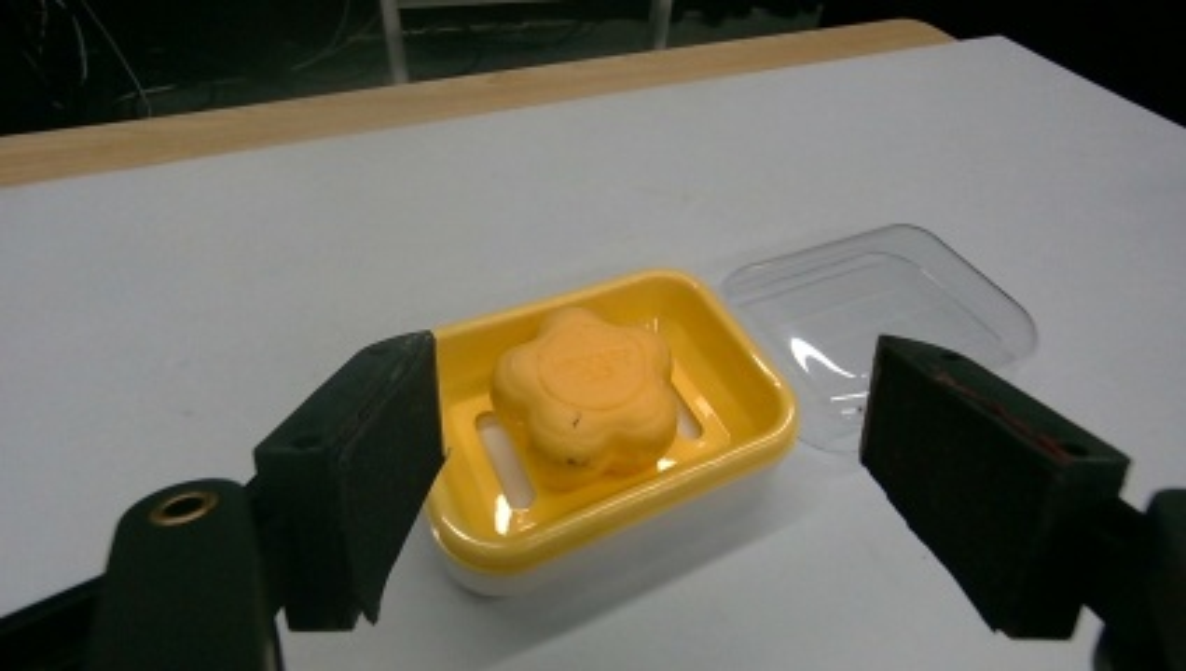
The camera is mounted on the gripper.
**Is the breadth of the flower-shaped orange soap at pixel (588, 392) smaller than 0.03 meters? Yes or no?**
No

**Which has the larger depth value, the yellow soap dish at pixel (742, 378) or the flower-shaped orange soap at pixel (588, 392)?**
Probably the yellow soap dish.

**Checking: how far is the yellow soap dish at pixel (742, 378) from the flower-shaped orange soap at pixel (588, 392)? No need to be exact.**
The distance is about 3 inches.

